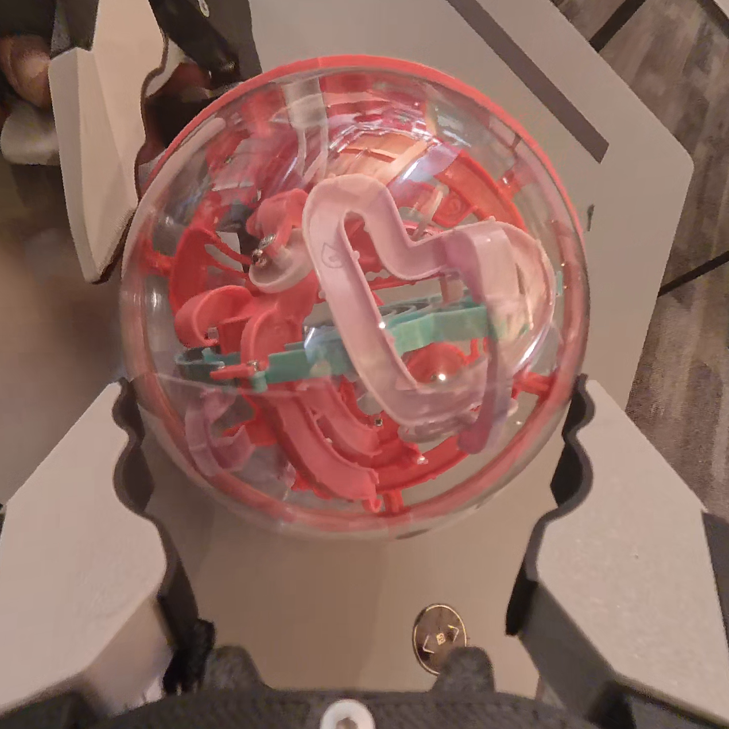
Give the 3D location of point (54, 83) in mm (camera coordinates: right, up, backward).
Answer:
(-93, 83, -146)

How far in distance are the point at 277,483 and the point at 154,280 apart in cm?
6.6

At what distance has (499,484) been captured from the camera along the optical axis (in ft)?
0.420

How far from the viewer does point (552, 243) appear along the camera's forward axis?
133 mm

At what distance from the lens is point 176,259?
132 mm

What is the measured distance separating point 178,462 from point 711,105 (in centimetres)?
390.9

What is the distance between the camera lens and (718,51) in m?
3.452

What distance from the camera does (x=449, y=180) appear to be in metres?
0.132

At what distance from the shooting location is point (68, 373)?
209mm

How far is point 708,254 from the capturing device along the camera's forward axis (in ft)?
7.391

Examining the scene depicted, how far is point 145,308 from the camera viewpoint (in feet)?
0.424

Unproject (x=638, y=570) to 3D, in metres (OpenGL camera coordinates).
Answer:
(0.042, -0.032, -0.070)

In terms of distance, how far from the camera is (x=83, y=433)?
97 mm

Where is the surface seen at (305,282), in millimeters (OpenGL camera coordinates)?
(-16, 20, -122)
